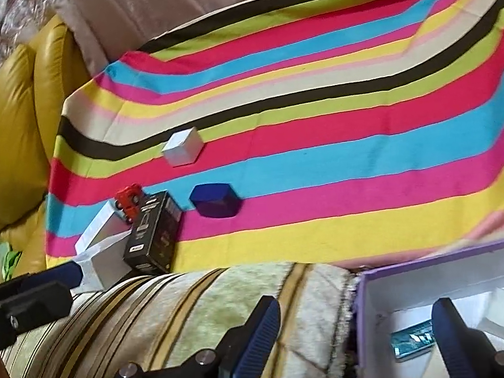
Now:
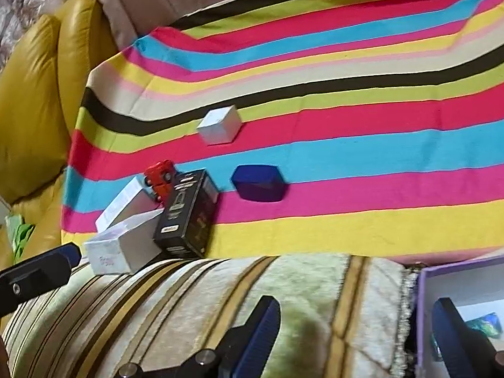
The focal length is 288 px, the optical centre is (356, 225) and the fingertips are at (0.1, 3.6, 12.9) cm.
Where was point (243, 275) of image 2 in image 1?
[194, 286]
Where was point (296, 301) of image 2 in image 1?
[236, 307]
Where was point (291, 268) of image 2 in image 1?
[236, 278]
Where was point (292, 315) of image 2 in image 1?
[231, 319]
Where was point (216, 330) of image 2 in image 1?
[169, 335]
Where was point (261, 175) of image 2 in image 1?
[215, 193]
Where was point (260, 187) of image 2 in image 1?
[216, 204]
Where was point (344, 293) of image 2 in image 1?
[282, 298]
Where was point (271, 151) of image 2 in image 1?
[228, 169]
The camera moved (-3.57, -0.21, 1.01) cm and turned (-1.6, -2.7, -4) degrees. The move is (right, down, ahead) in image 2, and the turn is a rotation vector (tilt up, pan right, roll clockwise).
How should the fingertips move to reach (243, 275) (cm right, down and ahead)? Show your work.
Match in image 1: (194, 286)
Lens distortion: too large to triangulate
Estimated depth ≈ 17.6 cm
Right of the camera ≈ -7.4 cm
Down from the camera ≈ 3.3 cm
From the fingertips = (right, down, depth) - fingertips = (-7.4, 3.3, 17.6) - (0.1, 3.6, 12.9) = (-7.5, -0.3, 4.7) cm
Between the fingers? no
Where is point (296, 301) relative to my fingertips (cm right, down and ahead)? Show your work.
Match in image 1: (236, 307)
Lens distortion: too large to triangulate
Estimated depth ≈ 15.8 cm
Right of the camera ≈ -3.4 cm
Down from the camera ≈ 4.3 cm
From the fingertips = (right, down, depth) - fingertips = (-3.4, 4.3, 15.8) - (0.1, 3.6, 12.9) = (-3.5, 0.7, 2.9) cm
Between the fingers? no
